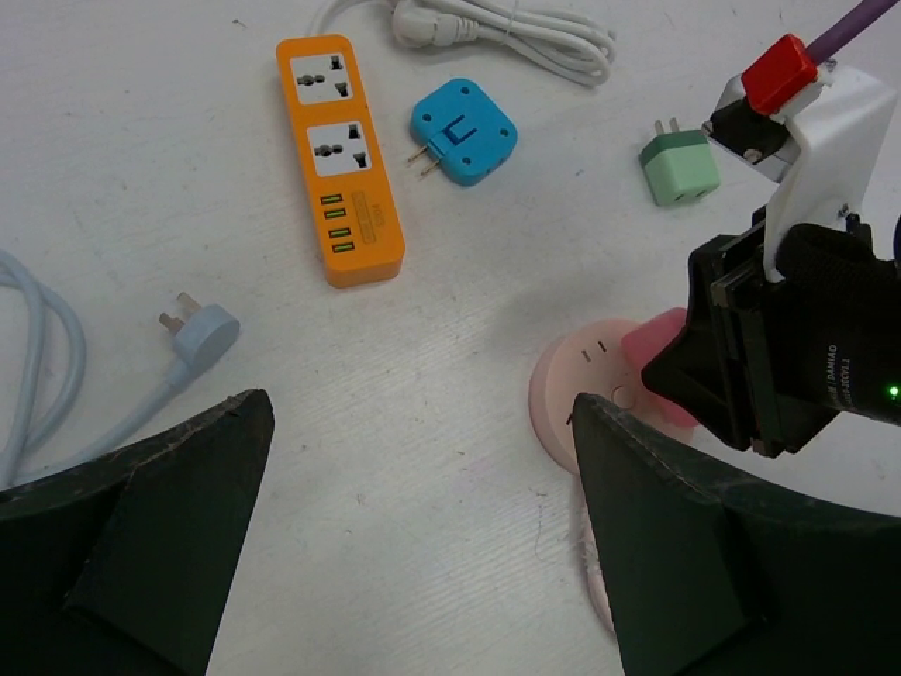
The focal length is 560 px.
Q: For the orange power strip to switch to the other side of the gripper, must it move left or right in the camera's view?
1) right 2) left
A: 1
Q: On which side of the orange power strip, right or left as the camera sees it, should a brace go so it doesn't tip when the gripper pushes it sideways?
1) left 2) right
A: 1
